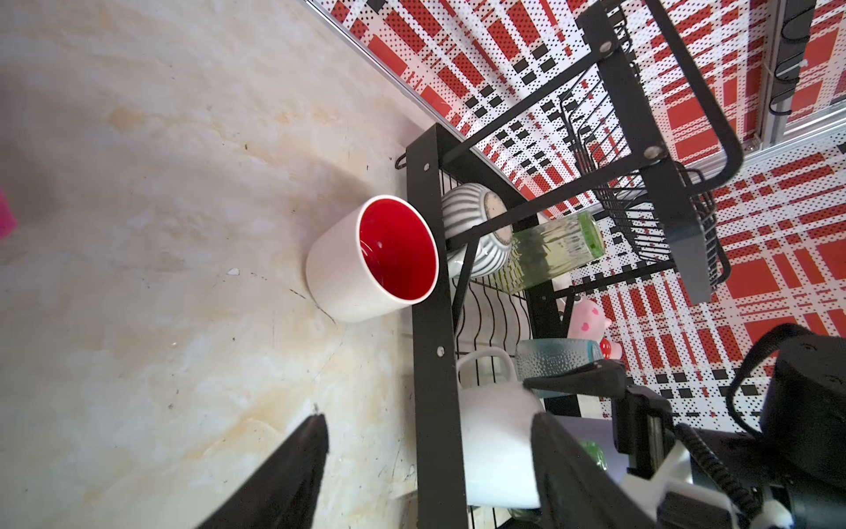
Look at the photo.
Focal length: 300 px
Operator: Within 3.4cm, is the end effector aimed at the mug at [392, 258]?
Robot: no
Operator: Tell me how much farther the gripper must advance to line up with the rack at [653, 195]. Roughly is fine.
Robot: 12cm
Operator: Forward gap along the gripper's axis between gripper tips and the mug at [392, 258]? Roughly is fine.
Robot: 20cm
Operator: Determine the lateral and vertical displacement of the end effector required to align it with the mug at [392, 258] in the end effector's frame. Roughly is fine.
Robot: left by 3cm, down by 4cm
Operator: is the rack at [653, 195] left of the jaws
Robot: no
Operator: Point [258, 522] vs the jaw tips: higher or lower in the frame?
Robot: lower
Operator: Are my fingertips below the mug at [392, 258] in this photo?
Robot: yes
